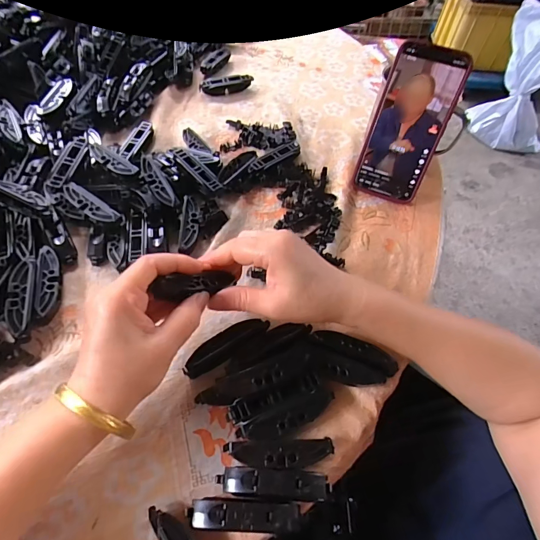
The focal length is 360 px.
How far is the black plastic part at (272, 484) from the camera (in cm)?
25.9
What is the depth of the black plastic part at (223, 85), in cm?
52.3
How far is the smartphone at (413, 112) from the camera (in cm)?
39.4
